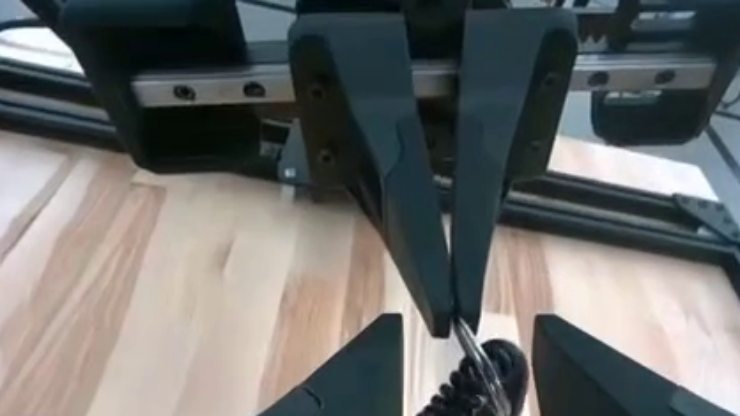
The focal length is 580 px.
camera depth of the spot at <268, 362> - 36.1 cm.
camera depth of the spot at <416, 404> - 35.6 cm.
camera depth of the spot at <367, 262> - 44.1 cm.
